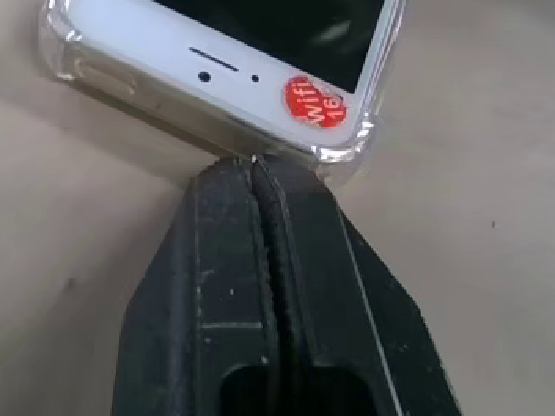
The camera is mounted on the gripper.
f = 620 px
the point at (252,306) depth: 6.2 cm
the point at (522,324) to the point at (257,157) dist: 5.2 cm
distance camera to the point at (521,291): 11.3 cm
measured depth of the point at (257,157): 10.1 cm
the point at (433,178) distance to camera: 11.9 cm
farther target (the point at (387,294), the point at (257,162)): The point at (257,162)
